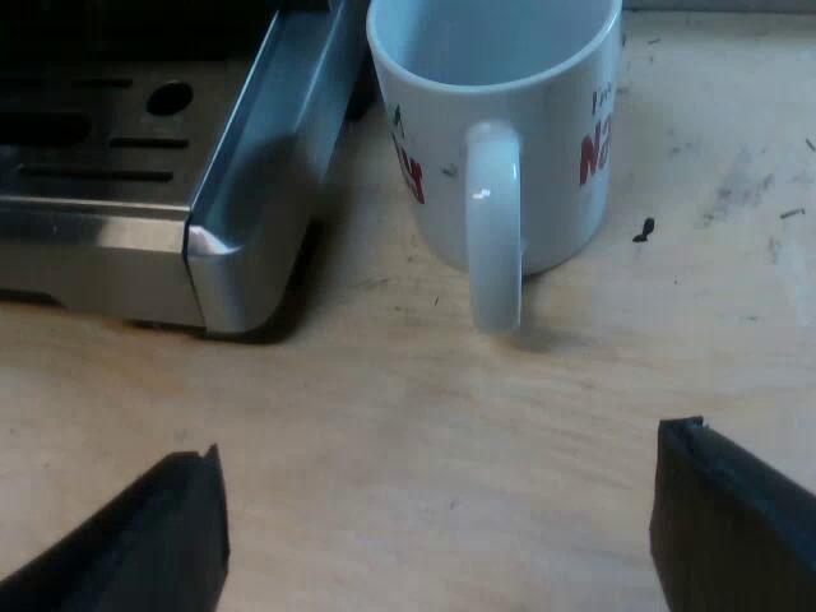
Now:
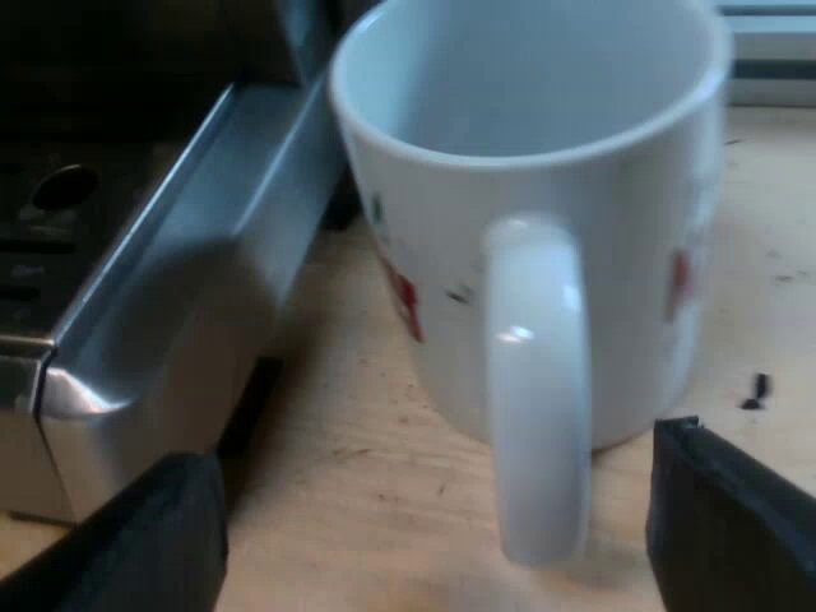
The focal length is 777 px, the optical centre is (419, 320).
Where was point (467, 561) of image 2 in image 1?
[456, 342]
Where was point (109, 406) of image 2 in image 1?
[229, 249]
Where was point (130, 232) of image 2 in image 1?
[225, 131]
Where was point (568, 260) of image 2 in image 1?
[514, 150]
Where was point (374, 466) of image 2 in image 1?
[393, 288]
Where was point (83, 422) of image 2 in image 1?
[214, 260]
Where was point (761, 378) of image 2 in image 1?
[649, 220]
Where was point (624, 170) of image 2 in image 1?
[548, 93]
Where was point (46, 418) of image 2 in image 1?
[190, 257]
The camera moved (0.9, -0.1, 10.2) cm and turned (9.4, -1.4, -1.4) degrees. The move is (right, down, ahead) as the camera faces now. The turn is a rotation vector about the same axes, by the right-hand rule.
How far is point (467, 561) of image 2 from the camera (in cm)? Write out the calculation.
In image 1: (456, 342)
Lens distortion: small
Without the rotation = (456, 342) rotated by (-9.4, 1.4, 1.4) degrees = (474, 473)
Parallax in y = 473 - 561 = -88 px
Pixels from centre = 473 - 320 = 153 px
Depth = (focal length * move down - pixels from centre * move ahead) / parallax = (777 * (-0.1) - 153 * 10.2) / (-88) = (-77.7 - 1560.6) / (-88) = -1638.3 / (-88) = 18.6 cm
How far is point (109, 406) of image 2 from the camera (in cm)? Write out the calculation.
In image 1: (229, 249)
Lens distortion: small
Without the rotation = (229, 249) rotated by (-9.4, 1.4, 1.4) degrees = (250, 372)
Parallax in x = 250 - 109 = 141 px
Pixels from centre = 250 - 419 = -169 px
Depth = (focal length * move right - pixels from centre * move ahead) / parallax = (777 * 0.9 - (-169) * 10.2) / 141 = (699.3 - (-1723.8)) / 141 = 2423.1 / 141 = 17.2 cm
